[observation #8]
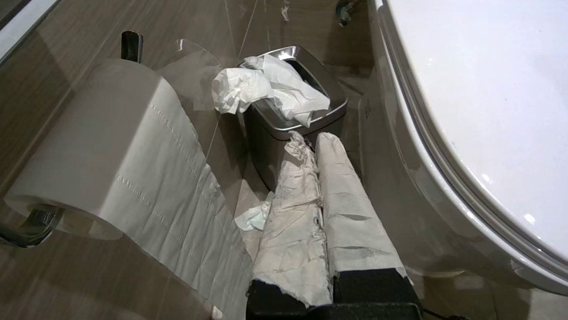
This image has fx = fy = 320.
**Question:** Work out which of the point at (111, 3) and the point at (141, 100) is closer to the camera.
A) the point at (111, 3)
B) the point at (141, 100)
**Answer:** B)

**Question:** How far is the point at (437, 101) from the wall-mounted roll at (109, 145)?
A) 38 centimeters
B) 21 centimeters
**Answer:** A)

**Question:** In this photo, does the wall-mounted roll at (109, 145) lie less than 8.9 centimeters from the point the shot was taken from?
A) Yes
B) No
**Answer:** B)

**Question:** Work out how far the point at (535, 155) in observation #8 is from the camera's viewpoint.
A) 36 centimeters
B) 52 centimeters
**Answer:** A)

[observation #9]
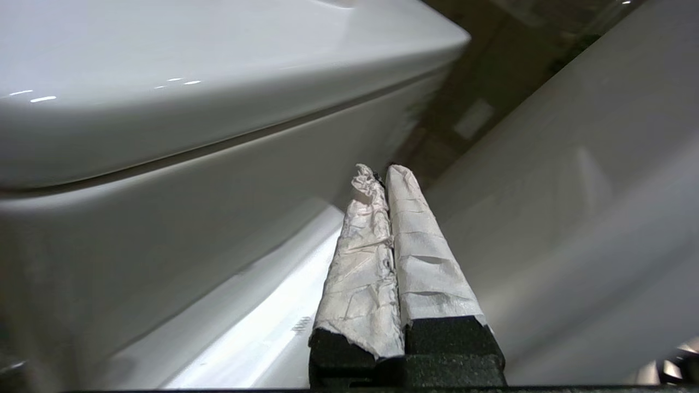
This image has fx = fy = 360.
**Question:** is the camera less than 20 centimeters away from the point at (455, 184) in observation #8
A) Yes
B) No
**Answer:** B)

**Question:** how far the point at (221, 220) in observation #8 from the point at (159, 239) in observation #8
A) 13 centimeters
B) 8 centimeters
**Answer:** A)

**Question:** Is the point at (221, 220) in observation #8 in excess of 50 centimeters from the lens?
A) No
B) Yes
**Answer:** A)

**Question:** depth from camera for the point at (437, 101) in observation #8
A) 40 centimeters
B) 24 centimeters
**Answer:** A)

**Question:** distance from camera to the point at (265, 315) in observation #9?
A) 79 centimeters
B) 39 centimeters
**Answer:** B)

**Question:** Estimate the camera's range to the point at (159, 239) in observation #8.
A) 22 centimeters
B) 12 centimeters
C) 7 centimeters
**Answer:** A)

